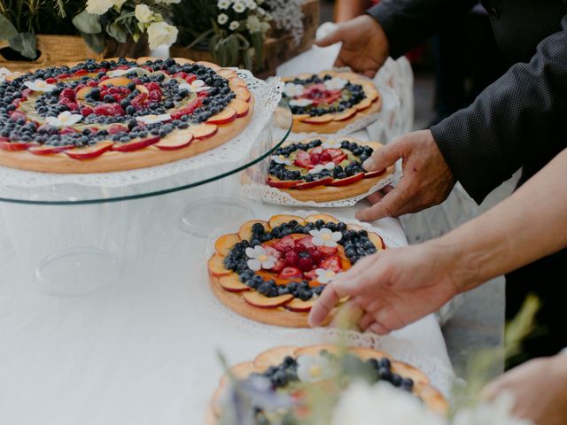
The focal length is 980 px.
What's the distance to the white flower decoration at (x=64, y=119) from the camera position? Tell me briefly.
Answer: About 1.32 m from the camera.
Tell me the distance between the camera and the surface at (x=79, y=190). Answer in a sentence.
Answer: The camera is 1.19 m from the surface at (x=79, y=190).
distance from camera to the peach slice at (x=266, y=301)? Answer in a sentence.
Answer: The camera is 1.22 m from the peach slice at (x=266, y=301).
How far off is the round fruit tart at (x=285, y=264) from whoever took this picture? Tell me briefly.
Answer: Depth: 1.29 m.
